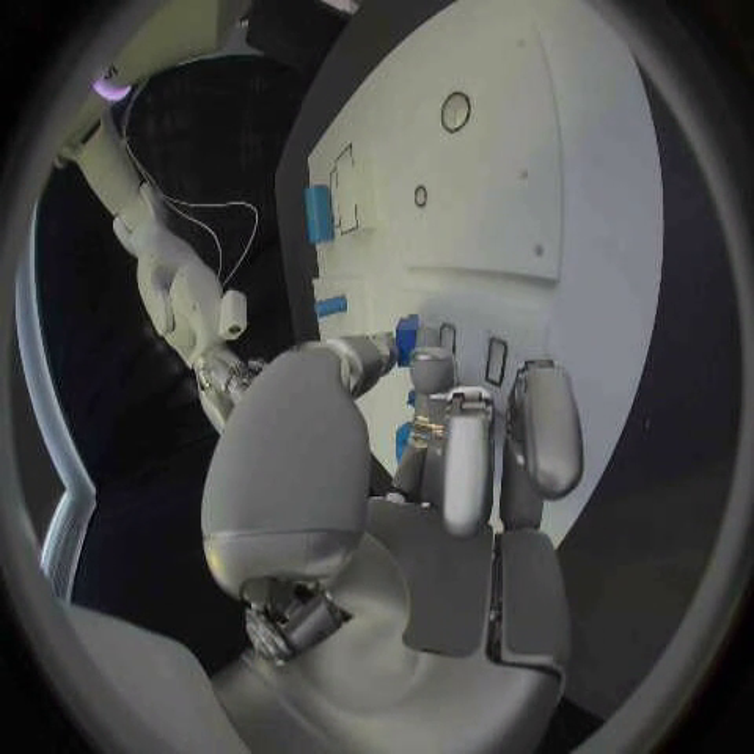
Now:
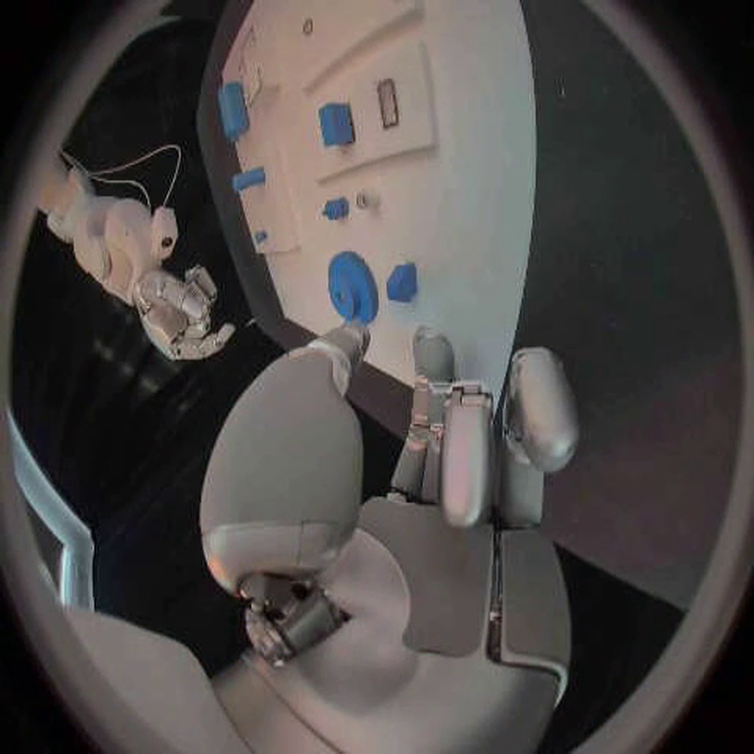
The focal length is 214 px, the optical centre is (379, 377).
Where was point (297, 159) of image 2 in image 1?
[385, 320]
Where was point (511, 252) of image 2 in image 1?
[558, 516]
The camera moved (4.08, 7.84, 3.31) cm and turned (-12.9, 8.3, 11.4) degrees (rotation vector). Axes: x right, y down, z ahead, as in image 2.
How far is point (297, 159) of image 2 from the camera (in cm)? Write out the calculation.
In image 1: (385, 320)
Lens distortion: too large to triangulate
Estimated depth ≈ 14.9 cm
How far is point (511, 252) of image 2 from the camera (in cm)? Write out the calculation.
In image 1: (558, 516)
Lens distortion: too large to triangulate
Estimated depth ≈ 9.4 cm
